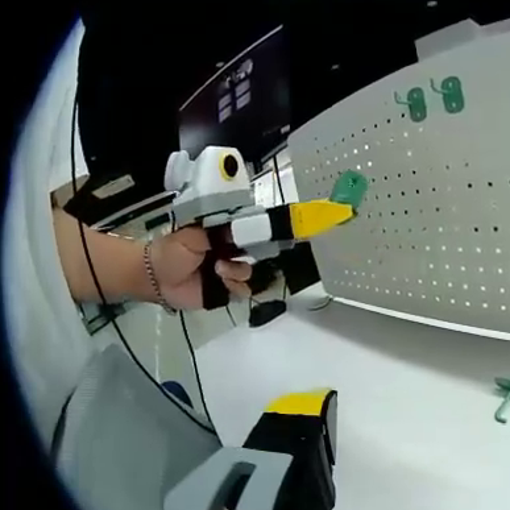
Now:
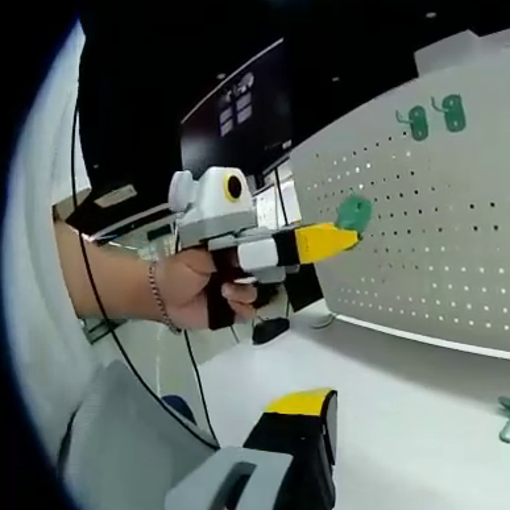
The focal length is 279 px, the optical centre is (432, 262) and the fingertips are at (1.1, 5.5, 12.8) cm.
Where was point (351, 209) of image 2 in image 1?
[346, 184]
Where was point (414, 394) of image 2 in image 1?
[409, 373]
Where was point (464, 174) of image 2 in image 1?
[462, 155]
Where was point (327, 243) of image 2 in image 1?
[321, 217]
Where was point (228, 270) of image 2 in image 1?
[222, 247]
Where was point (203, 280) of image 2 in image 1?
[198, 258]
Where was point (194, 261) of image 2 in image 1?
[189, 240]
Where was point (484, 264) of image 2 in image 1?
[481, 244]
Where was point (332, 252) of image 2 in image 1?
[326, 226]
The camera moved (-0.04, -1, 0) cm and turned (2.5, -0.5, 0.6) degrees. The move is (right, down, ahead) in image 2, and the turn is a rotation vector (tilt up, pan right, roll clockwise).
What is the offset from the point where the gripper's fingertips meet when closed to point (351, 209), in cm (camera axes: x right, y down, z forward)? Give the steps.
Match in image 1: (346, 184)
Lens distortion: too large to triangulate
Depth ≈ 21.0 cm
Right of the camera ≈ -6.3 cm
Down from the camera ≈ -4.2 cm
From the fingertips = (right, down, depth) - fingertips = (-6.3, -4.2, 21.0) - (1.1, 5.5, 12.8) = (-7.4, -9.7, 8.2) cm
Between the fingers? no
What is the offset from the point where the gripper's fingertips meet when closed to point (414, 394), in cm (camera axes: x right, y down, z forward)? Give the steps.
Match in image 1: (409, 373)
Lens distortion: too large to triangulate
Depth ≈ 32.4 cm
Right of the camera ≈ -2.3 cm
Down from the camera ≈ 16.8 cm
From the fingertips = (right, down, depth) - fingertips = (-2.3, 16.8, 32.4) - (1.1, 5.5, 12.8) = (-3.4, 11.3, 19.6) cm
Between the fingers? no
